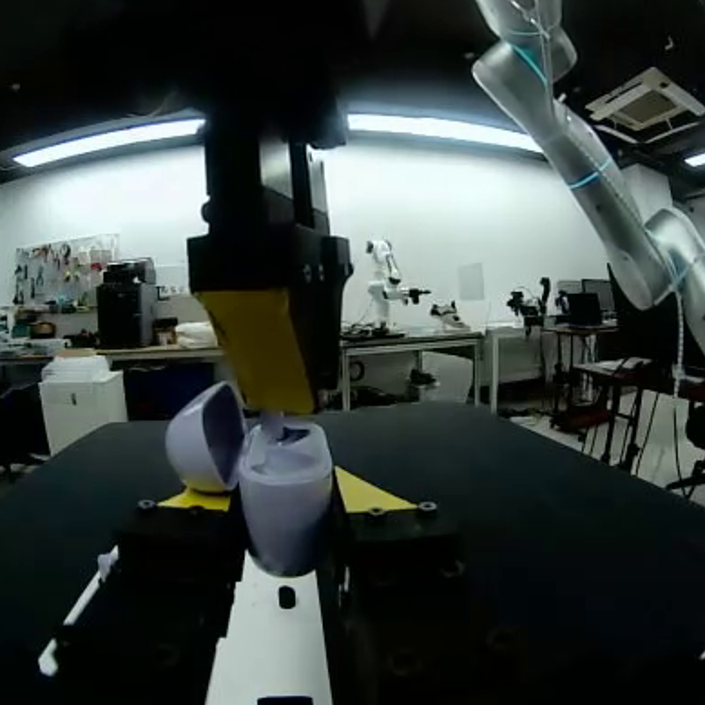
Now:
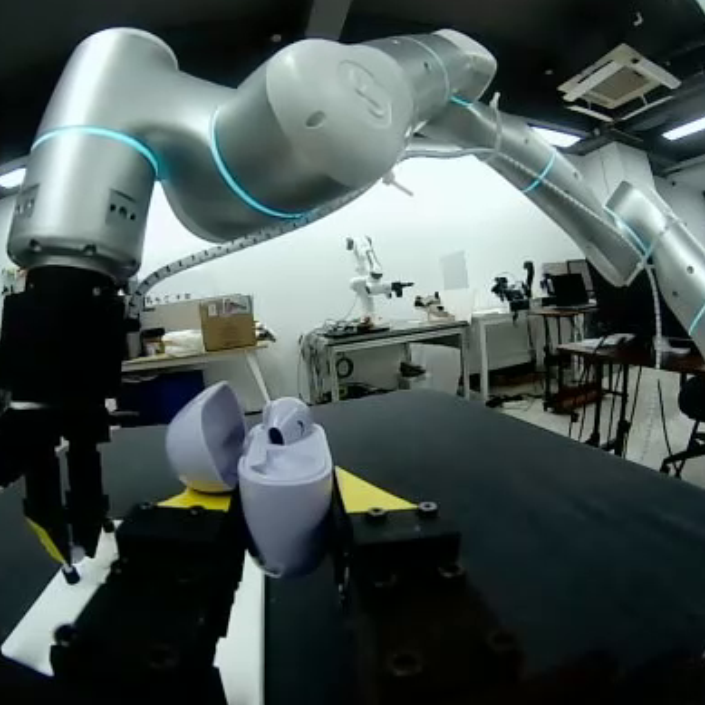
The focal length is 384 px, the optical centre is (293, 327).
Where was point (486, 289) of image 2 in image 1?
[501, 302]
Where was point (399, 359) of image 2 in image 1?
[410, 366]
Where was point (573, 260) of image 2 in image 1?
[590, 279]
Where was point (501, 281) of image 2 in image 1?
[516, 296]
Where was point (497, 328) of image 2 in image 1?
[510, 343]
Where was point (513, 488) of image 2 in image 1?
[549, 506]
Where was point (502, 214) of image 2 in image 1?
[524, 229]
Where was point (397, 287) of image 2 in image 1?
[414, 294]
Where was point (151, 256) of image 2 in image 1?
[169, 245]
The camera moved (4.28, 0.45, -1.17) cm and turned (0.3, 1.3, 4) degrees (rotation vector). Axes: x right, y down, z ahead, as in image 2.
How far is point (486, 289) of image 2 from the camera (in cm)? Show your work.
In image 1: (501, 302)
Lens distortion: too large to triangulate
Depth ≈ 323.7 cm
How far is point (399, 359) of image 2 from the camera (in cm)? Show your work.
In image 1: (410, 366)
Lens distortion: small
Without the rotation = (410, 366) rotated by (-0.3, -1.3, -4) degrees = (403, 360)
Parallax in x = 403 − 399 = 4 px, too small to triangulate
Depth ≈ 319.0 cm
